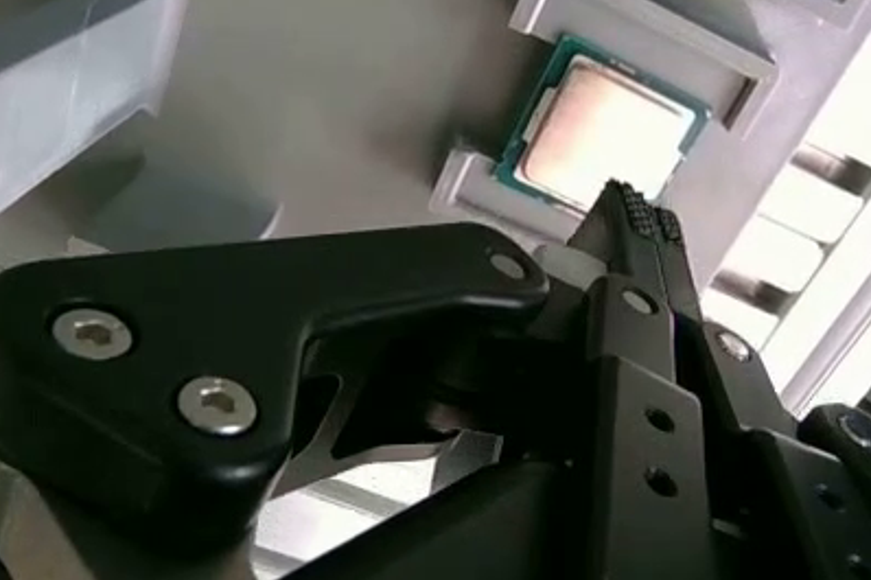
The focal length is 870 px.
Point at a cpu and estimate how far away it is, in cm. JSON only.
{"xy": [600, 130], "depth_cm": 19.2}
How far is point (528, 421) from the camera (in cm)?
11.2
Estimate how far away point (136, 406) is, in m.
0.069
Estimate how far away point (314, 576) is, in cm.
6.8
